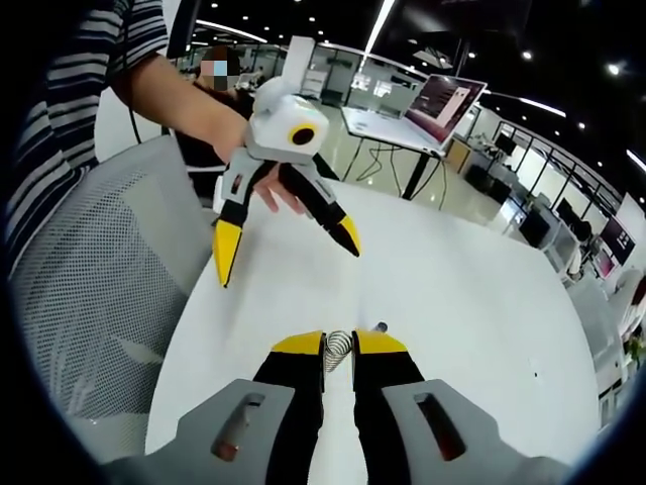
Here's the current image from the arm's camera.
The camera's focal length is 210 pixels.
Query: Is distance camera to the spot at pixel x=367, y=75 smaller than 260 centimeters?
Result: No
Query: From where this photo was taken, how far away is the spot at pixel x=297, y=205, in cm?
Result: The depth of the spot at pixel x=297, y=205 is 27.4 centimeters.
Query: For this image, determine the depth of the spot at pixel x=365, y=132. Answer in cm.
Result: The depth of the spot at pixel x=365, y=132 is 45.2 centimeters.
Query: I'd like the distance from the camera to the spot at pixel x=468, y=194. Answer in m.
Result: From the lens, the spot at pixel x=468, y=194 is about 3.461 meters away.
